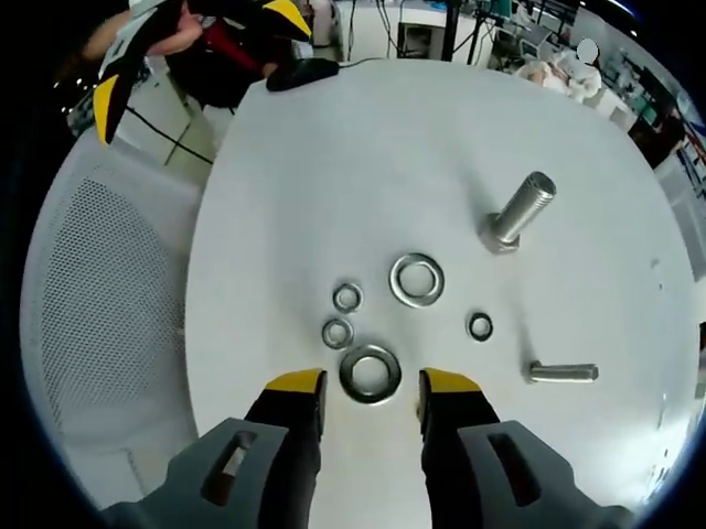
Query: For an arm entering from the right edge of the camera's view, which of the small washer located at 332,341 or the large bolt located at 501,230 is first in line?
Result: the large bolt
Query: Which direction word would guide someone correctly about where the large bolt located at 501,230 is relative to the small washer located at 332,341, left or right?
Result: right
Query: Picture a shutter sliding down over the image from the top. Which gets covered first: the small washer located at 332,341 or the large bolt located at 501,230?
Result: the large bolt
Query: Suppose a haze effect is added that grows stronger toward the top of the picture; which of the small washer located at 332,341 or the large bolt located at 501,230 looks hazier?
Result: the large bolt
